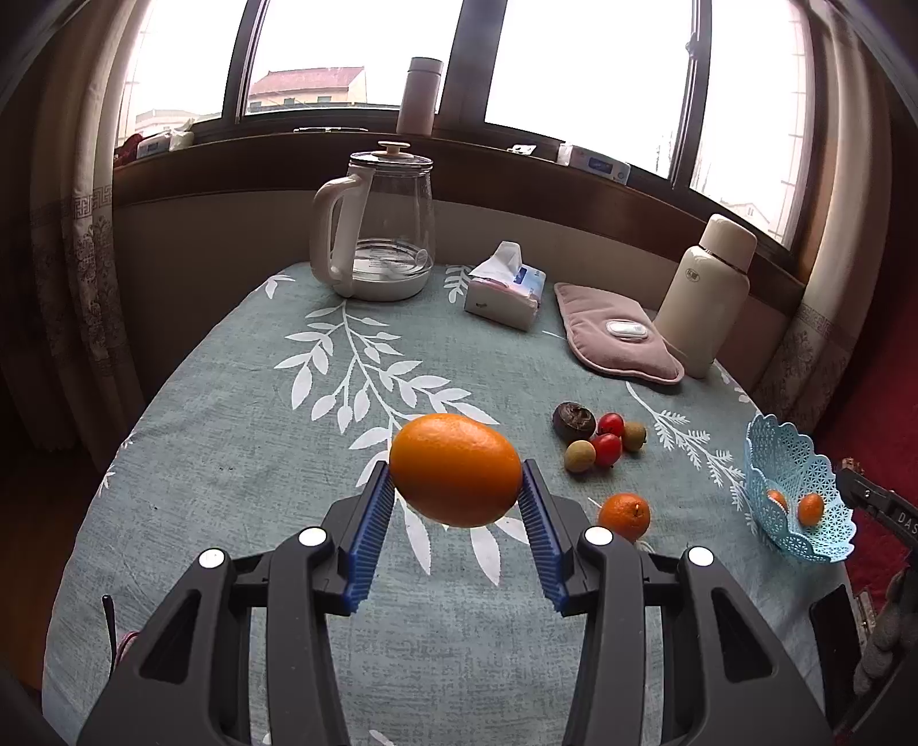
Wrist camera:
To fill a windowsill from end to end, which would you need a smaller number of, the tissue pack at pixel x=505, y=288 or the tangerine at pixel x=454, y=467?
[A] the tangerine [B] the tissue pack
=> [B] the tissue pack
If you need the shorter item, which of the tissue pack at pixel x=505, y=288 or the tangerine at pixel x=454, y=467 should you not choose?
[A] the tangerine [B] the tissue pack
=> [B] the tissue pack
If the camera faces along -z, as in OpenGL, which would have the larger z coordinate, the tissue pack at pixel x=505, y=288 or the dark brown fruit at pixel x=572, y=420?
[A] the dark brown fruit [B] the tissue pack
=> [A] the dark brown fruit
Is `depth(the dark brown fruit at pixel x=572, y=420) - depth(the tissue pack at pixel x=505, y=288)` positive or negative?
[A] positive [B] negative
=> [B] negative
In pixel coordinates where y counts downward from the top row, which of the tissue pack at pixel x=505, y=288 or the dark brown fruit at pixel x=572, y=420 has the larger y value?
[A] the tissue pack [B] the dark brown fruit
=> [B] the dark brown fruit
